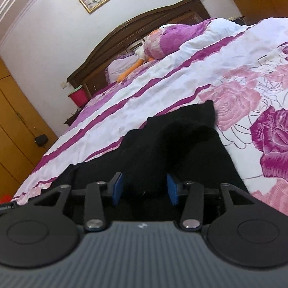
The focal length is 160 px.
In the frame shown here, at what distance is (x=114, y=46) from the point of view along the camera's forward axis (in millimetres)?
1813

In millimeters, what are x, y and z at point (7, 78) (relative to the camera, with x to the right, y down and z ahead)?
(-2381, -1110, 1955)

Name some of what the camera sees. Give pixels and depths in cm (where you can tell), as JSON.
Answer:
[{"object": "red bin", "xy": [79, 97], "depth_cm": 203.7}, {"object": "dark wooden headboard", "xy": [141, 40]}]

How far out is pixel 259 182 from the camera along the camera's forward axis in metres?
0.110

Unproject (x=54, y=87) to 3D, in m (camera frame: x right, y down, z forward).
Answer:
(-1.399, -0.867, 2.198)

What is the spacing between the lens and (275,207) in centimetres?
8.6

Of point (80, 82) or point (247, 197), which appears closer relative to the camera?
point (247, 197)

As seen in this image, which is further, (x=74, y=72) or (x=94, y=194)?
(x=74, y=72)

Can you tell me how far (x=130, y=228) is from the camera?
0.182 feet

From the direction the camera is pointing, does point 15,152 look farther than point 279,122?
Yes

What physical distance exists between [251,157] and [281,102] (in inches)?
3.62

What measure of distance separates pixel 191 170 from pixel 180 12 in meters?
2.149

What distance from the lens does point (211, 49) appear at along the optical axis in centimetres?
46.3

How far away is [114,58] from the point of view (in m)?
1.863

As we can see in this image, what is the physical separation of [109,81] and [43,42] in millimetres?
1329

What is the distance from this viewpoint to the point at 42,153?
2.247 meters

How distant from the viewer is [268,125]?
0.457 ft

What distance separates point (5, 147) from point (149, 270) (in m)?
2.503
